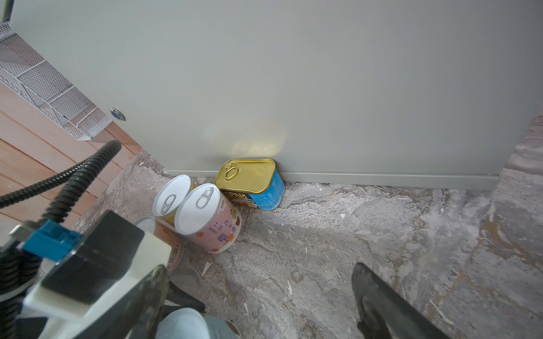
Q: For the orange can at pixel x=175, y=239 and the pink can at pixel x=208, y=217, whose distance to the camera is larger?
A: orange can
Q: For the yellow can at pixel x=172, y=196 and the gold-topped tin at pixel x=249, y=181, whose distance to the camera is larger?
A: yellow can
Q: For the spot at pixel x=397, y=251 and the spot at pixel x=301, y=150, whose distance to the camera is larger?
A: spot at pixel x=301, y=150
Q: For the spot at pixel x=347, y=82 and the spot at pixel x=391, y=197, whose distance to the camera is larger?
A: spot at pixel x=391, y=197
